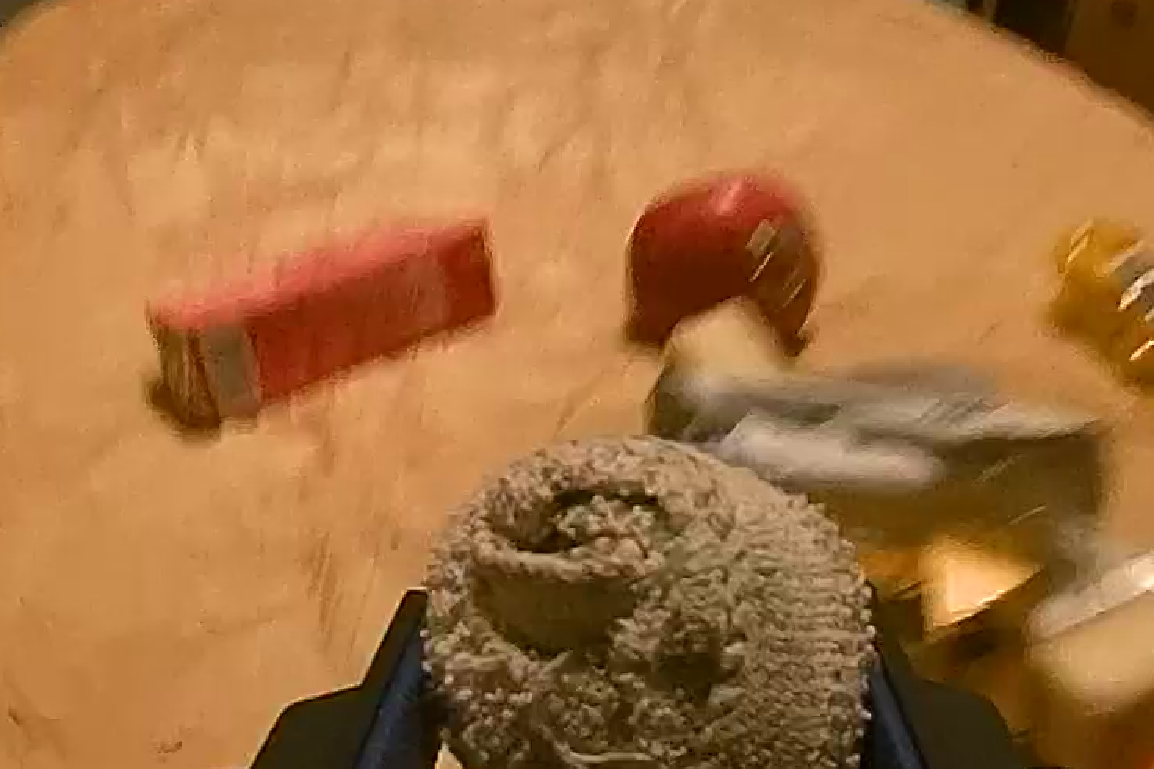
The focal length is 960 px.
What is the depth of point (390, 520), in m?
0.304
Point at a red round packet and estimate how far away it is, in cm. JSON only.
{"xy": [728, 260], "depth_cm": 36.1}
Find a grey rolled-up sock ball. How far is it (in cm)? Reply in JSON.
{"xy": [650, 652], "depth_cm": 9.7}
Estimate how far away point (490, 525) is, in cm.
11.1
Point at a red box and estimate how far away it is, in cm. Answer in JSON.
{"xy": [321, 323], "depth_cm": 34.8}
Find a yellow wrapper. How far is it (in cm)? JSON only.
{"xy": [1143, 307], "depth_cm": 39.3}
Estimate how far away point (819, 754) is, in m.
0.093
